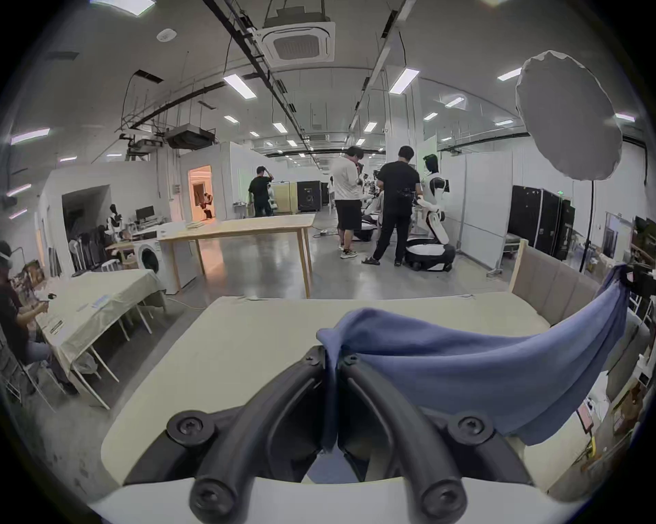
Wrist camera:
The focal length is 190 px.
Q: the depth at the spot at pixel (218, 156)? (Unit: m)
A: 5.396 m
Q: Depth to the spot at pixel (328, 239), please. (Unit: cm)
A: 406.1 cm
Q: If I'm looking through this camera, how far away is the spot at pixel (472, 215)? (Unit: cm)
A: 255.3 cm
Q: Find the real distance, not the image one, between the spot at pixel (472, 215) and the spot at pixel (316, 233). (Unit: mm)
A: 3224 mm
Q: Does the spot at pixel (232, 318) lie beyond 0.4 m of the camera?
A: yes
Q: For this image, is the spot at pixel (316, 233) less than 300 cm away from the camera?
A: no
